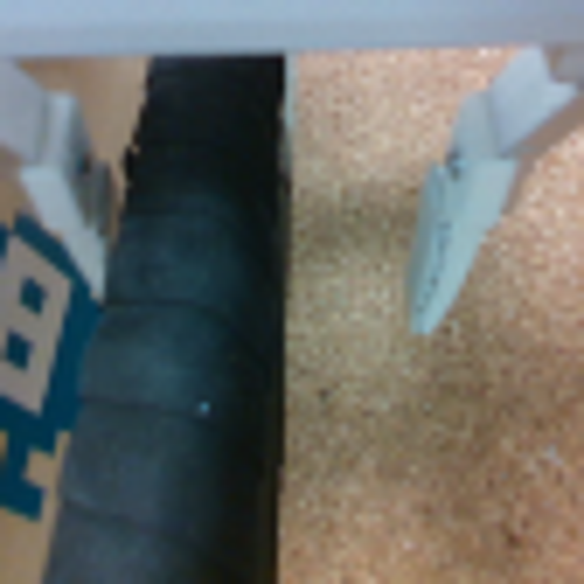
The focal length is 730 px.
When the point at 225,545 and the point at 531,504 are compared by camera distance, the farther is the point at 531,504.
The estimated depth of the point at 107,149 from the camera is 9.1 inches.
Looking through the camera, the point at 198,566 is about 3.8 inches away.
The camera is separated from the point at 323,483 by 10.1 inches.
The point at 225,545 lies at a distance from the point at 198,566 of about 0.2 inches.
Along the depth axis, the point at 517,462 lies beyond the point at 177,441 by 5.2 inches.
